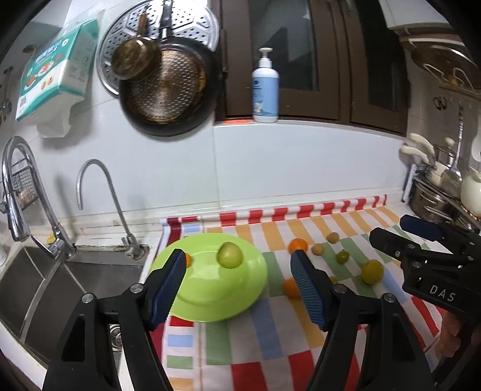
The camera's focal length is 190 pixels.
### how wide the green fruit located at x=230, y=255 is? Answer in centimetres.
About 5 centimetres, judging by the image.

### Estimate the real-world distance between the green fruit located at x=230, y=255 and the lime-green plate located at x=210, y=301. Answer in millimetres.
My estimate is 91 millimetres.

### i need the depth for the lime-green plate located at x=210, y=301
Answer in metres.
Maybe 0.27 metres.

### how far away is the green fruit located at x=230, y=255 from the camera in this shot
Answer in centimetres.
Close to 33 centimetres.

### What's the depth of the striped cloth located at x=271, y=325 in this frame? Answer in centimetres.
It's 24 centimetres away.

